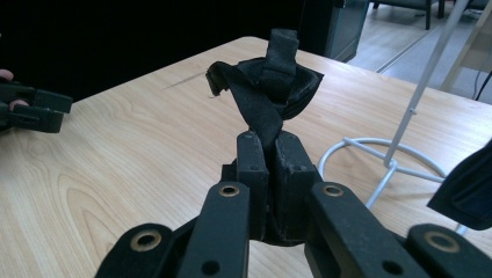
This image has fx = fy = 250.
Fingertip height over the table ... 12.5cm
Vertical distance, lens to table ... 20.3cm
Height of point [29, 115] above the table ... 6.4cm
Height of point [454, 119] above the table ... 0.0cm
